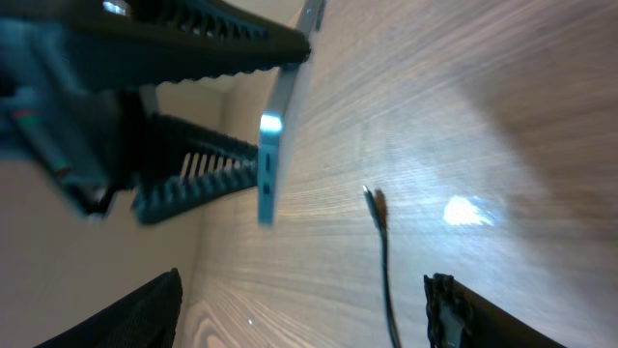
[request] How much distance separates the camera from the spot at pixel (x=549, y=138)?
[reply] 181 mm
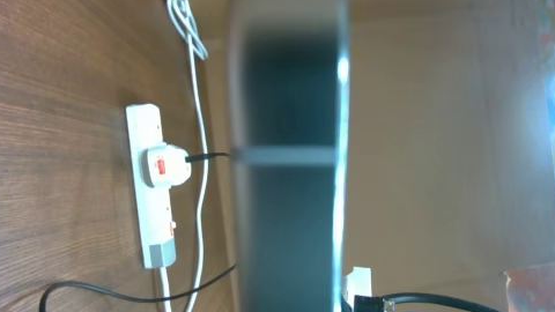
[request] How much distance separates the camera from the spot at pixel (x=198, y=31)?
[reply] 792 mm
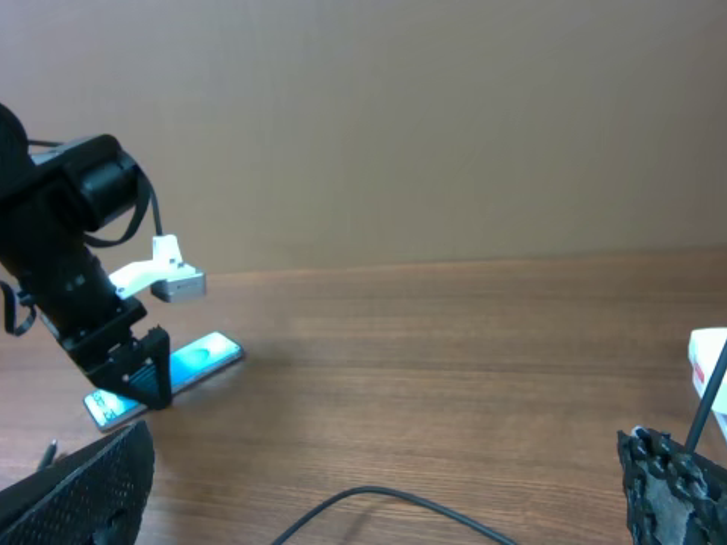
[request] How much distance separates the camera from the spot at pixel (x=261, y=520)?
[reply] 322 mm
